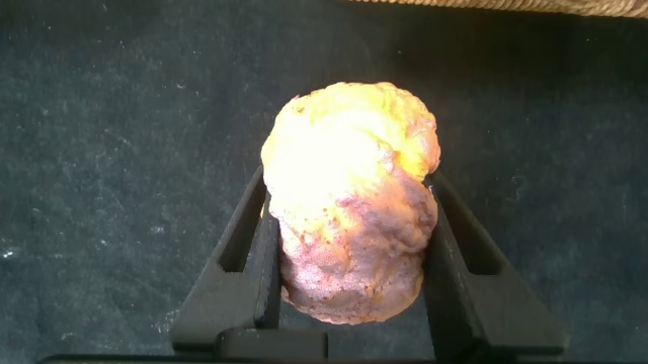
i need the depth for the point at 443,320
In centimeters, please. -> The point at 443,320 has a depth from the camera of 8.2 centimeters.
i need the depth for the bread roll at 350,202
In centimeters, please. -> The bread roll at 350,202 has a depth from the camera of 8.1 centimeters.
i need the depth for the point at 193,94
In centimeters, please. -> The point at 193,94 has a depth from the camera of 11.3 centimeters.
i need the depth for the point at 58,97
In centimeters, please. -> The point at 58,97 has a depth from the camera of 11.3 centimeters.
